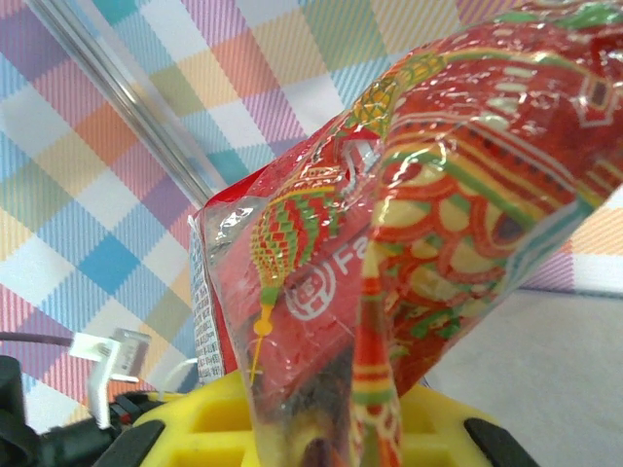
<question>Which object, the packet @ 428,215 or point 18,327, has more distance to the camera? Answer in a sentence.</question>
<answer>Point 18,327 sits farther back.</answer>
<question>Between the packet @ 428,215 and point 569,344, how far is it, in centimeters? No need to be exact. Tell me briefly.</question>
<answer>About 63 cm, straight-line.</answer>
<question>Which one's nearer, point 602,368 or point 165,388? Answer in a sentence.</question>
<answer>Point 602,368 is nearer the lens.</answer>
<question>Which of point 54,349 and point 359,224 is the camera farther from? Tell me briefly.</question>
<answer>Point 54,349, I'd say.</answer>
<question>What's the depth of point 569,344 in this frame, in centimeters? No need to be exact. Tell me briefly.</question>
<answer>Around 55 cm.</answer>
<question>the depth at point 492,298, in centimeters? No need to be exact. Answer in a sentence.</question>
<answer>I'd say 6 cm.</answer>
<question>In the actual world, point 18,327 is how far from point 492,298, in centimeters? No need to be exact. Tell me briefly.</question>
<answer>roughly 75 cm</answer>
